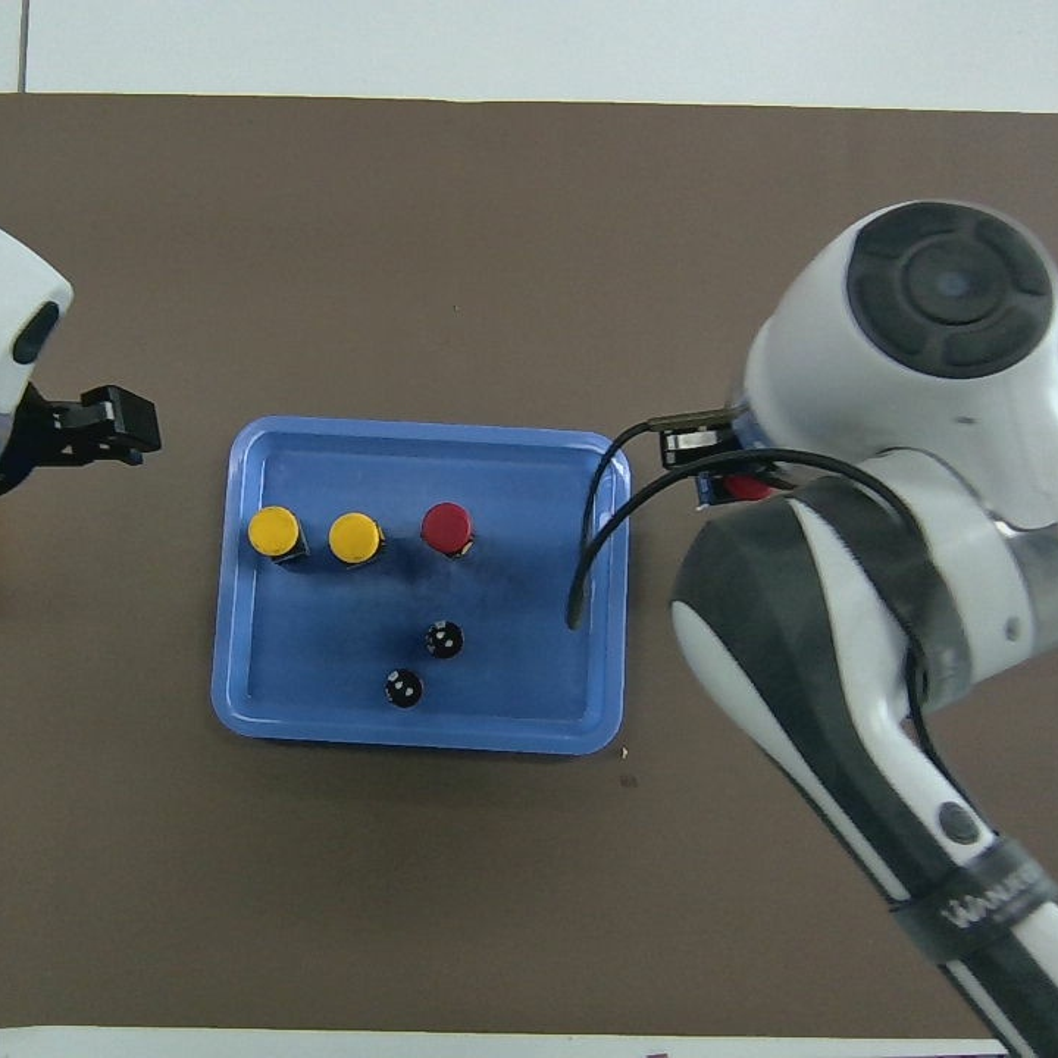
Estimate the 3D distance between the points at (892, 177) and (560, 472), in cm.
39.6
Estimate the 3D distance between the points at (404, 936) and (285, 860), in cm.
11.5
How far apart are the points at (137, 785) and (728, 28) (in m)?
0.844
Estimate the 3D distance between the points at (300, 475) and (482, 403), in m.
0.169
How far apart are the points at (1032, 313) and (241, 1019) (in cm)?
75.7
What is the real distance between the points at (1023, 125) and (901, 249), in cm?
70.6
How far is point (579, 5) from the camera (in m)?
0.913
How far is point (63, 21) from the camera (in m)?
0.912
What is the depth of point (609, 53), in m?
0.910
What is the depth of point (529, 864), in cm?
82.7
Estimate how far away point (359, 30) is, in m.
0.913
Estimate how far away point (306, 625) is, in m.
0.848
